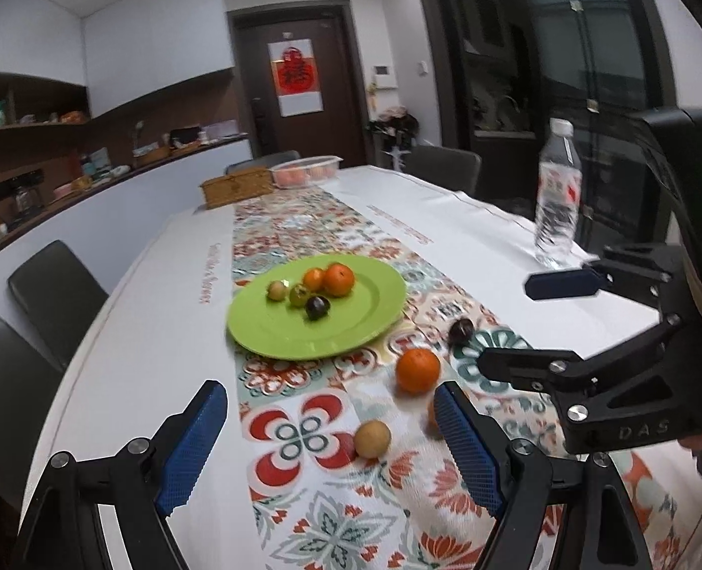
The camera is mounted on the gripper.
Where along the depth axis is the spot at (432, 73), counting from the camera? Answer in centimetres.
Answer: 167.3cm, roughly.
Give me the range from the camera to the spot at (251, 101). Answer in centimetres.
Answer: It's roughly 198.4cm from the lens.
What distance is the spot at (361, 430) from the camera at? Answer in centimetres.
Answer: Depth: 20.2cm.
How far is the spot at (224, 523) from me, looking through this camera? Answer in centimetres.
Answer: Roughly 15.6cm.
Based on this photo, what's the distance between the spot at (478, 404) and the spot at (210, 355)? Answer in centimetres.
Answer: roughly 28.7cm
Depth comparison between the spot at (478, 404) and the spot at (271, 276): which is farther?
Answer: The spot at (271, 276), I'd say.
Tell me how far into the scene the spot at (210, 355) sits, measured from the camera. Answer in centimetres.
Answer: 32.2cm, roughly.
